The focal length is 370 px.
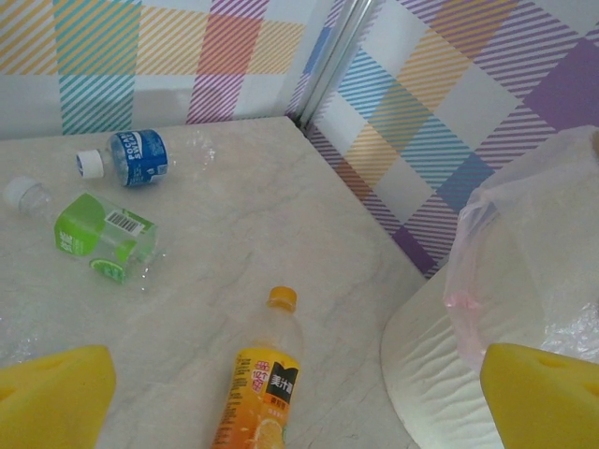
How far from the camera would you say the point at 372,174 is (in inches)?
26.77

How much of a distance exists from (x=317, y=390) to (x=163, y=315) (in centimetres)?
17.8

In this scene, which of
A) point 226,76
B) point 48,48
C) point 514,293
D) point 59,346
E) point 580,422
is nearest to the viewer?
point 580,422

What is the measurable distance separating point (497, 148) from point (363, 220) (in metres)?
0.217

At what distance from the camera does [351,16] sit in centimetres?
59.3

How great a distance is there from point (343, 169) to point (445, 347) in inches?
17.66

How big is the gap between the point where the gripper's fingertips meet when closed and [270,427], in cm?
23.3

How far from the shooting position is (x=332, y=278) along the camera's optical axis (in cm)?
49.2

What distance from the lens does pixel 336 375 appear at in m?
0.405

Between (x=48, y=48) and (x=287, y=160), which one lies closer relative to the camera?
(x=48, y=48)

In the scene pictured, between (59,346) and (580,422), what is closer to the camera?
(580,422)

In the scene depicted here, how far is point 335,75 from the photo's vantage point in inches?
26.19

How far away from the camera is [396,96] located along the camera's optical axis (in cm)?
60.4

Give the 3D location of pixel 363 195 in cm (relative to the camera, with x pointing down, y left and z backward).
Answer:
(-5.9, -13.3, -70.5)

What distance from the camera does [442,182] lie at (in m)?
0.584

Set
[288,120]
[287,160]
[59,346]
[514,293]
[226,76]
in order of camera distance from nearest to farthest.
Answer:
[514,293] → [59,346] → [226,76] → [287,160] → [288,120]

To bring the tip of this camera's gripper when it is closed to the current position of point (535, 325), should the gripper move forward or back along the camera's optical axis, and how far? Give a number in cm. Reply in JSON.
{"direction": "forward", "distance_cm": 14.9}

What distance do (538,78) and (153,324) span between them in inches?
21.12

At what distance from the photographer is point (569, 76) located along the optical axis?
0.433 m

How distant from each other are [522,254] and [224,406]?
0.282 meters

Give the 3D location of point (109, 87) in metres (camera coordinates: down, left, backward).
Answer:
(-0.175, 0.235, -0.462)

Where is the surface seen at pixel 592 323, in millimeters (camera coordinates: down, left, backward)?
(58, -178, -216)

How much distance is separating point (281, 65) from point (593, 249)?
1.728ft

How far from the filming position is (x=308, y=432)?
35.5 cm

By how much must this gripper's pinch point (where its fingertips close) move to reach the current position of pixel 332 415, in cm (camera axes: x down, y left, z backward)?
(16.0, -3.9, -28.1)

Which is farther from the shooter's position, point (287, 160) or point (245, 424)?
point (287, 160)

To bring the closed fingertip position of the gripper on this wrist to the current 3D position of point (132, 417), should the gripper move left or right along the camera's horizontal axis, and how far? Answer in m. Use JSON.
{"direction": "left", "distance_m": 0.137}
